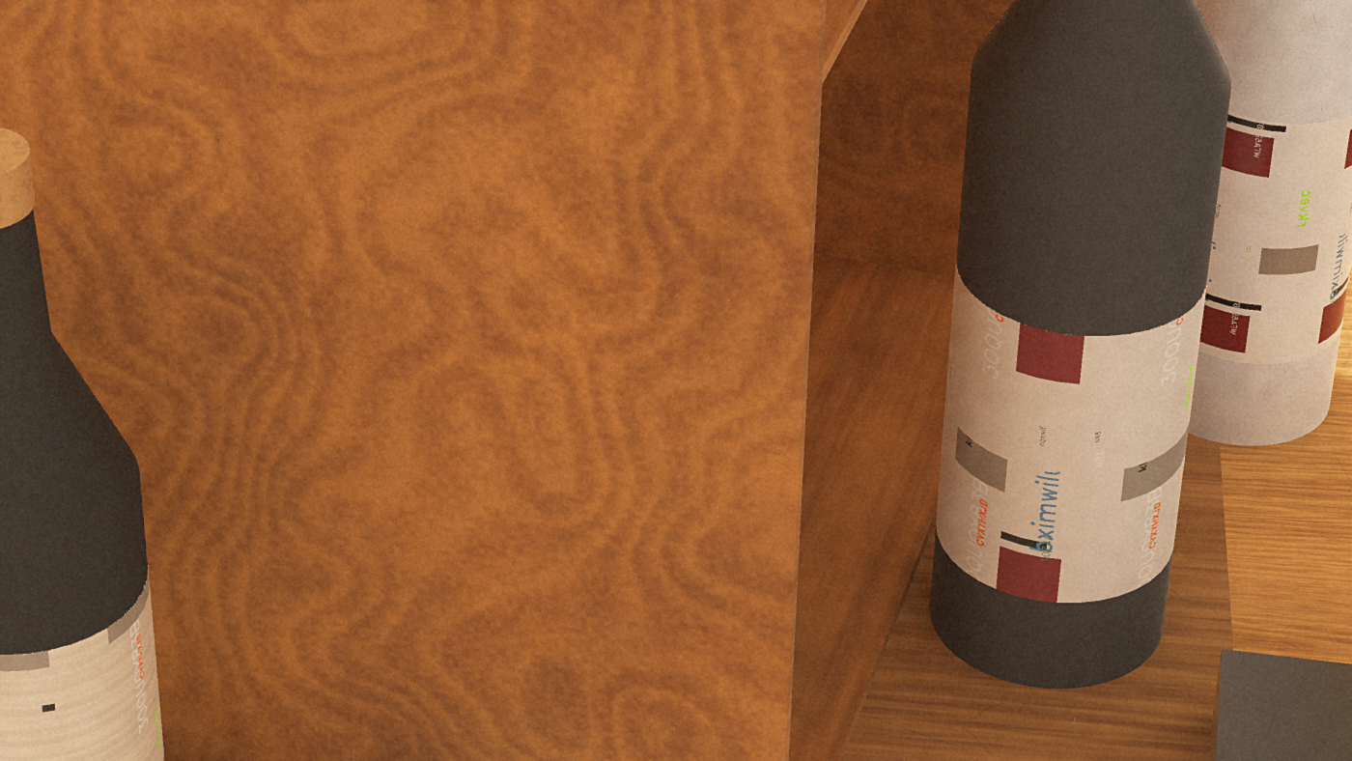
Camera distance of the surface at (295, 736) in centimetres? Its depth is about 115.6 cm.
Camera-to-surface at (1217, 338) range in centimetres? The surface at (1217, 338) sits about 135.5 cm away.
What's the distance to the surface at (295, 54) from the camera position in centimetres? Looks like 100.5 cm.
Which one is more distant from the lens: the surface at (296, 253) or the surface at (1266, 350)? It would be the surface at (1266, 350).
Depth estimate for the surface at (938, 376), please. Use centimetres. The depth is 140.7 cm.
